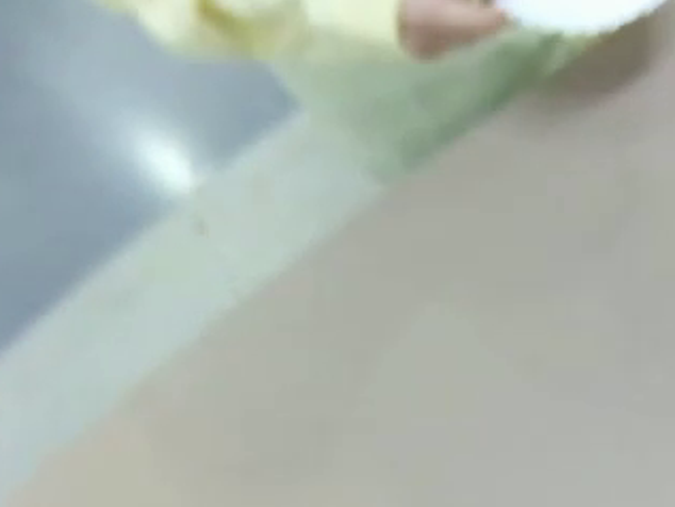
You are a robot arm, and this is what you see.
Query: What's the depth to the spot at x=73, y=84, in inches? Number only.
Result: 86
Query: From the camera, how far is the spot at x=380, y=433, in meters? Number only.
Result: 0.43
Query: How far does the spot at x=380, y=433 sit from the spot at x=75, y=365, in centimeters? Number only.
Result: 141
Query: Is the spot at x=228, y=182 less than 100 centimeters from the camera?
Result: no
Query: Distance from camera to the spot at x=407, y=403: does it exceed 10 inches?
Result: yes
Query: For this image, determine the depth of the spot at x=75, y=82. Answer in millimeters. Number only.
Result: 2178
